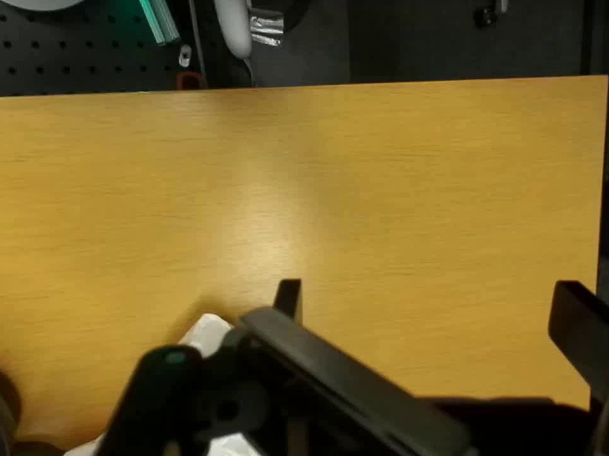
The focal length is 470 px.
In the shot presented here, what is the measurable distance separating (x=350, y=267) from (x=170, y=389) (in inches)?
16.12

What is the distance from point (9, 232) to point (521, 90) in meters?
0.521

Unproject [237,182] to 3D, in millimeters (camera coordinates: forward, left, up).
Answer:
(458, 64, 44)

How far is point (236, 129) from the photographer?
0.449m

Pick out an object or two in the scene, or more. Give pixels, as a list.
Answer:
- dark pegboard (76,58)

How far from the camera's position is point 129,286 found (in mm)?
461

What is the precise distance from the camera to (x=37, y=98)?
1.367 ft

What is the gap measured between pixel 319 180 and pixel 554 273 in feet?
1.027

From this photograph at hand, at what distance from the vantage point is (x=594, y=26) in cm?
141.7

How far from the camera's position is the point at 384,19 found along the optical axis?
130.4 cm

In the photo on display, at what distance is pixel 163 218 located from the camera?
1.490ft

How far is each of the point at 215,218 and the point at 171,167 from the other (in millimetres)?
62

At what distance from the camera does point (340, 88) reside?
45.6 centimetres

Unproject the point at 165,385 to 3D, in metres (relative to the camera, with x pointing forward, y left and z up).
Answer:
(0.094, 0.027, -0.031)

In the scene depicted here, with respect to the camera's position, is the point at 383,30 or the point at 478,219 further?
the point at 383,30

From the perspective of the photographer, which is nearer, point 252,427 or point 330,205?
point 252,427

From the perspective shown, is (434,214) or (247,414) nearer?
(247,414)

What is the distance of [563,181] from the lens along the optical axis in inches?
20.45
